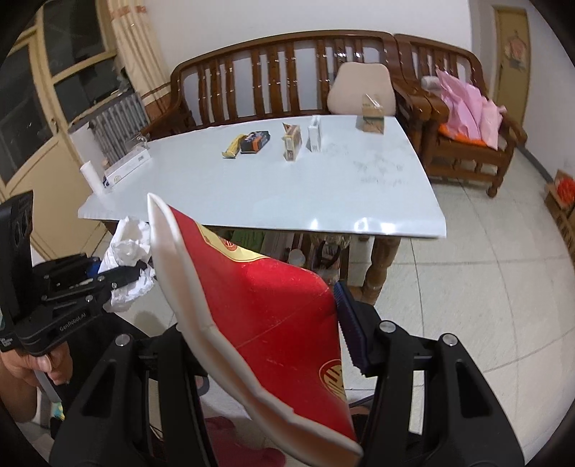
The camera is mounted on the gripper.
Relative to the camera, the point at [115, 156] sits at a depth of 107.0 cm.
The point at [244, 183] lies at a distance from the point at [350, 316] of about 38.5 cm.
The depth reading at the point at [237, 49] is 113.8 cm.
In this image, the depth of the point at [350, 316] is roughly 8.9 cm.
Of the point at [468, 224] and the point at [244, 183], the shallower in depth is the point at [244, 183].
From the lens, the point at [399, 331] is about 7.0 cm away.
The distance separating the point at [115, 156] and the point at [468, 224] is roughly 213.2 cm.
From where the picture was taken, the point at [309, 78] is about 126.5 cm away.
